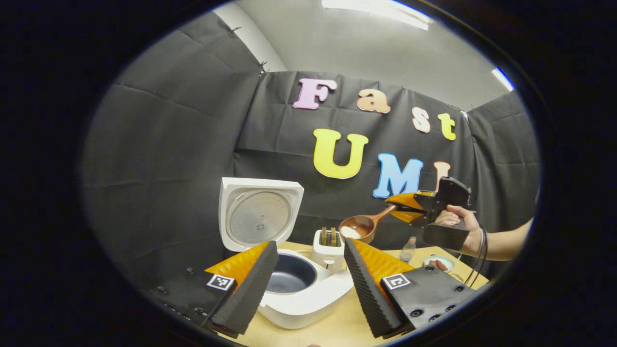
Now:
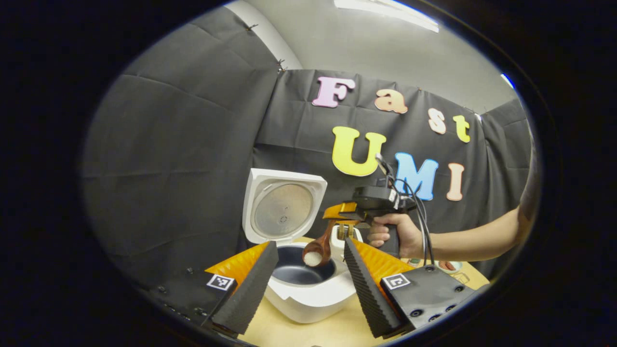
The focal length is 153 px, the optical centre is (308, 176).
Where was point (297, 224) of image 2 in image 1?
[275, 231]
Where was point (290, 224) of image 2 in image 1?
[268, 231]
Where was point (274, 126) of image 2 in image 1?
[254, 130]
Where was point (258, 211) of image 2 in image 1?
[232, 220]
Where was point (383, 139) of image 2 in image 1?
[366, 139]
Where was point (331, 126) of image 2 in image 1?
[312, 129]
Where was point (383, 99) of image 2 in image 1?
[365, 99]
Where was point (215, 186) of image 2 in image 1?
[197, 193]
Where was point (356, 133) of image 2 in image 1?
[338, 135]
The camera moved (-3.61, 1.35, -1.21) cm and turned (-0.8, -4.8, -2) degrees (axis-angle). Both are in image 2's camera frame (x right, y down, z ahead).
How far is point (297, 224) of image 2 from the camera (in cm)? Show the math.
Match in image 1: (275, 231)
Lens distortion: too large to triangulate
Depth by eye: about 49.2 cm
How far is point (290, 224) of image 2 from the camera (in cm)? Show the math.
Match in image 1: (268, 231)
Lens distortion: too large to triangulate
Depth by eye: about 47.2 cm
